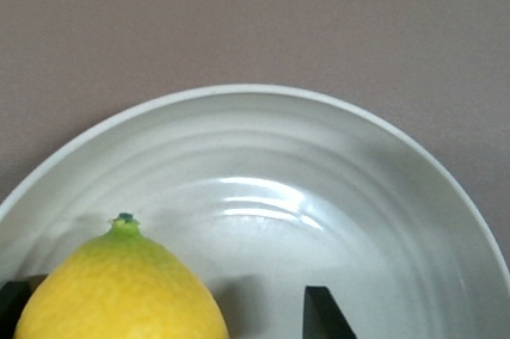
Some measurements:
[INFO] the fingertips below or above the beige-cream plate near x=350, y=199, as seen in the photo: below
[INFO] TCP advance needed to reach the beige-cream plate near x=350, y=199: 6 millimetres
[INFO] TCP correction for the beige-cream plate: 66 millimetres to the right; 38 millimetres up
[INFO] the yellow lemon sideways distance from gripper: 8 millimetres to the left
